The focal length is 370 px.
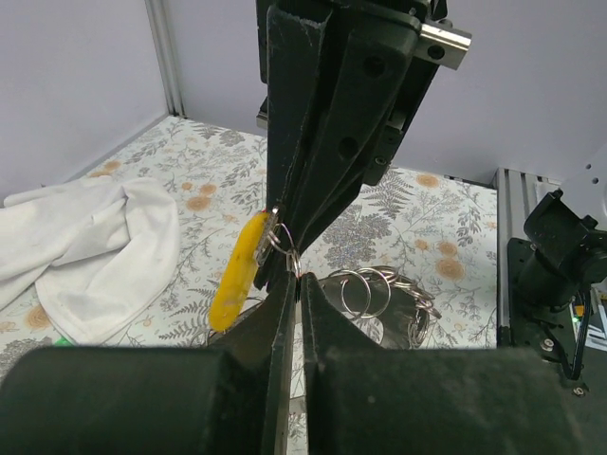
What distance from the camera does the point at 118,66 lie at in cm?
71.0

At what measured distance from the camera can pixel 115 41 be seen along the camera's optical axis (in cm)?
68.7

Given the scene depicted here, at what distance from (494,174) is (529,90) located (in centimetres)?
17.0

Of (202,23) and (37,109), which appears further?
(202,23)

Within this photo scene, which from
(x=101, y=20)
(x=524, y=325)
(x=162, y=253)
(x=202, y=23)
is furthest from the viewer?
(x=202, y=23)

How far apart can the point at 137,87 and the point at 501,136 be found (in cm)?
73.5

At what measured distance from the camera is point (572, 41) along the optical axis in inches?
21.93

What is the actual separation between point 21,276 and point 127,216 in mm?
146

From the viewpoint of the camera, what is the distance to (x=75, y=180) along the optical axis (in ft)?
1.99

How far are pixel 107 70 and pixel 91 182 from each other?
0.25 meters

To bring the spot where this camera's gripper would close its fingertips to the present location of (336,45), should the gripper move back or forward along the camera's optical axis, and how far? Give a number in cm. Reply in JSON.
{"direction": "back", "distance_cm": 2.2}

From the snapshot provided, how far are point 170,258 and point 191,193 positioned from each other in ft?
0.54

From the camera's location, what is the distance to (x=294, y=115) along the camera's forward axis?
142 mm

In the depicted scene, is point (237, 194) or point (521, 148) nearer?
point (237, 194)

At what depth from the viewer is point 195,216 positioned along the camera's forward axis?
1.926 feet

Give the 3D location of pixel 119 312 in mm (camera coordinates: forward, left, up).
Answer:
(439, 224, -96)

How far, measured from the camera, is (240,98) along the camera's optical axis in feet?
2.69

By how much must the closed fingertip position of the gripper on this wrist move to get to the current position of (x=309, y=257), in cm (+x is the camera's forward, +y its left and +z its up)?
(38.1, -0.9, -1.7)

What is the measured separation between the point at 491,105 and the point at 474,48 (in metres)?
0.10

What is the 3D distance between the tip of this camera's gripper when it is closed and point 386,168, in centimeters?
8.0

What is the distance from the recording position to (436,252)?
0.55 metres

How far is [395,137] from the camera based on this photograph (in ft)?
0.56

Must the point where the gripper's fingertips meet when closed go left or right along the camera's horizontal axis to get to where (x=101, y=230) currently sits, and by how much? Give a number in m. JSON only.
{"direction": "left", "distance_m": 0.268}

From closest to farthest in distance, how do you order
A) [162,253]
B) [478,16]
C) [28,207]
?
[162,253], [28,207], [478,16]

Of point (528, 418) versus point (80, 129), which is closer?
point (528, 418)

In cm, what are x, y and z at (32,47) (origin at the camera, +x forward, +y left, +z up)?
(55.4, 41.5, 28.0)

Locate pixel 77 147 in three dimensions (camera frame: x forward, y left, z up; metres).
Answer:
(0.672, 0.420, 0.157)
